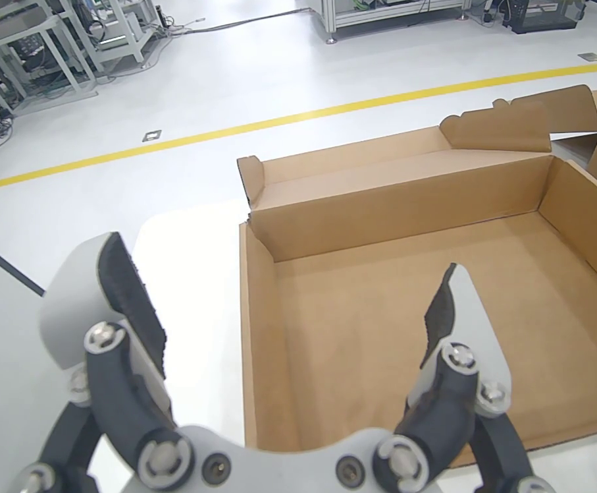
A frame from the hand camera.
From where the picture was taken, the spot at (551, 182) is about 0.321 m away.
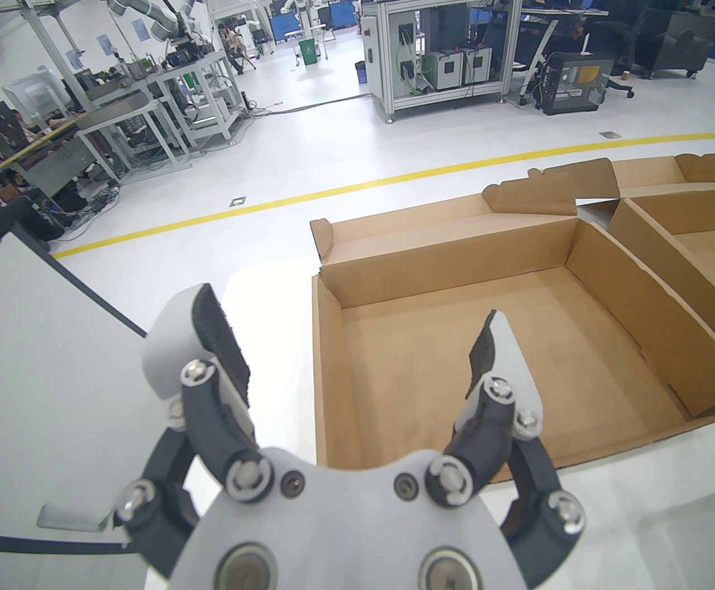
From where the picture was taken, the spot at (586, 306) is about 0.288 m away.
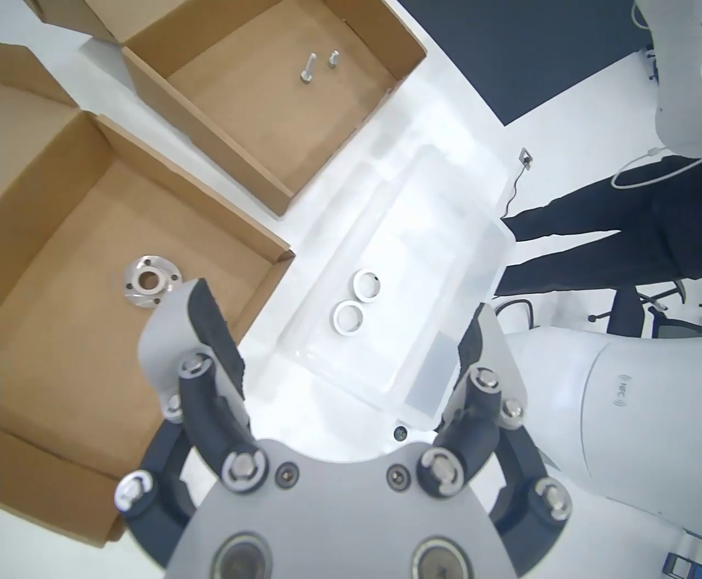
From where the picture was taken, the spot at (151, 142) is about 0.284 m away.
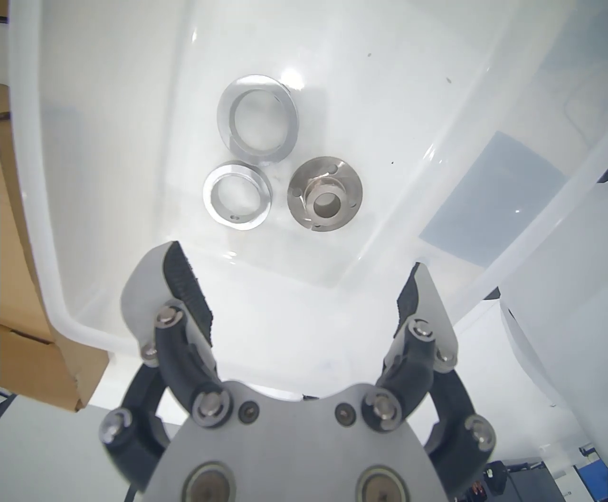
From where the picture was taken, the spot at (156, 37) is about 0.122 m away.
